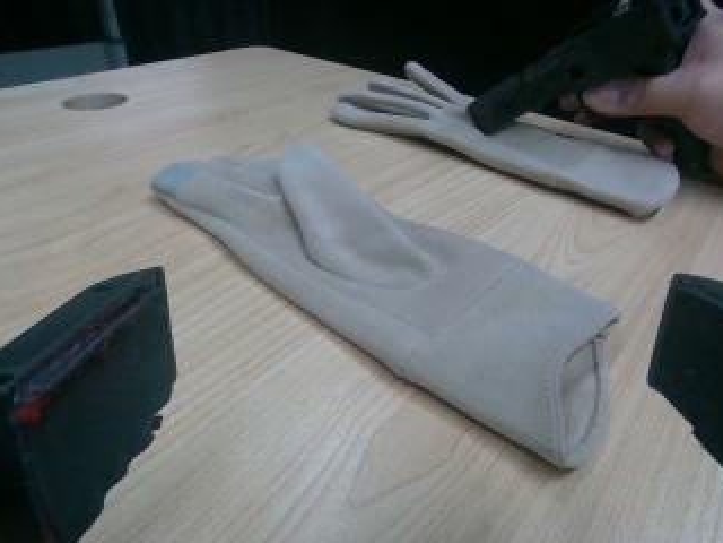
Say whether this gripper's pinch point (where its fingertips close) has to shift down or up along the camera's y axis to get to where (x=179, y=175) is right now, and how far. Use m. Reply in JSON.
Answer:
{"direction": "up", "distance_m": 0.057}

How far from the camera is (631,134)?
358mm

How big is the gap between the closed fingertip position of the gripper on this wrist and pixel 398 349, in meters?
0.07

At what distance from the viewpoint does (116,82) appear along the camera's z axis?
17.78 inches

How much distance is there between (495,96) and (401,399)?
9.20 inches

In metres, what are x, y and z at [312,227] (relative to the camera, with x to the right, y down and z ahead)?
(-0.023, -0.021, 0.230)

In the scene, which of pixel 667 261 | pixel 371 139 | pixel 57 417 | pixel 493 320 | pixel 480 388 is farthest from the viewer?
pixel 371 139

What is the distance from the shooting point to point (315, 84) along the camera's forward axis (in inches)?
18.35

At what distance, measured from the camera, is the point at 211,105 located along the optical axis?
1.339 feet

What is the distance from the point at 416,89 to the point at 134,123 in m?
0.22

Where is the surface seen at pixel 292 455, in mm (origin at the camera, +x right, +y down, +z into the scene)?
(-20, 55, 145)

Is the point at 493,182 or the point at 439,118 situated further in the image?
the point at 439,118

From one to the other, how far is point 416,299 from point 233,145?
197 mm

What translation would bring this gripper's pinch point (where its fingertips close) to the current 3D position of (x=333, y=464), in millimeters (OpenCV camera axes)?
(-19, 50, 31)

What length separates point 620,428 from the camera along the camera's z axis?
15.9cm

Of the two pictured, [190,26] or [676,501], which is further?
[190,26]

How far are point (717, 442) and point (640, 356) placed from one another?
12.1cm

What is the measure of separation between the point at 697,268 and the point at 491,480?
0.563 ft

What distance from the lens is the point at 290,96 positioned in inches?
17.16

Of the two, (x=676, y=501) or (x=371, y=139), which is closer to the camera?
(x=676, y=501)

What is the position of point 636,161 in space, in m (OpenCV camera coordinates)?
(0.180, -0.072, 0.318)

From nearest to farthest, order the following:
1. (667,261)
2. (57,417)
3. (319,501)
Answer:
(57,417)
(319,501)
(667,261)

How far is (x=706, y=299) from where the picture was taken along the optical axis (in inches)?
3.08

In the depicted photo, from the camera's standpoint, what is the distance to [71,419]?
6.4 centimetres

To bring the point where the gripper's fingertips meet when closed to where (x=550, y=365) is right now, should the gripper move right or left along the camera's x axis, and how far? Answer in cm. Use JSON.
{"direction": "right", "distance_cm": 5.6}

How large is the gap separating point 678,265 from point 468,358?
136 mm

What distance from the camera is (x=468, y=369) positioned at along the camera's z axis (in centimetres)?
17.3
